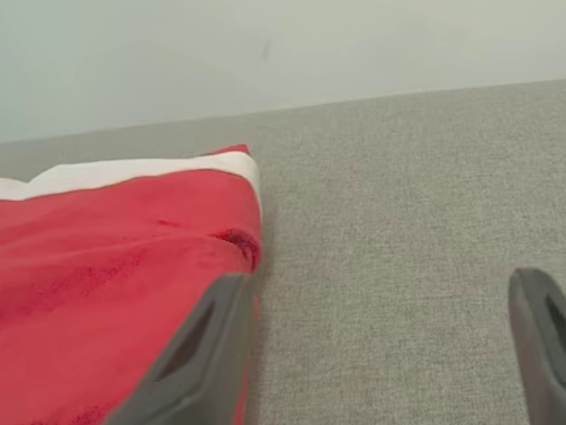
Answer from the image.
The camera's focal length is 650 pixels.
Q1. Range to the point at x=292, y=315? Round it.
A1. 27 centimetres.

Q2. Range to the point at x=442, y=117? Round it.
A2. 41 centimetres.

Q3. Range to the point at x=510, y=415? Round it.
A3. 20 centimetres.

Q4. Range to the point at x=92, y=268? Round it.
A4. 25 centimetres.

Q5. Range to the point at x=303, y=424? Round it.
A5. 22 centimetres.

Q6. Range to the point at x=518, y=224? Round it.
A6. 29 centimetres.

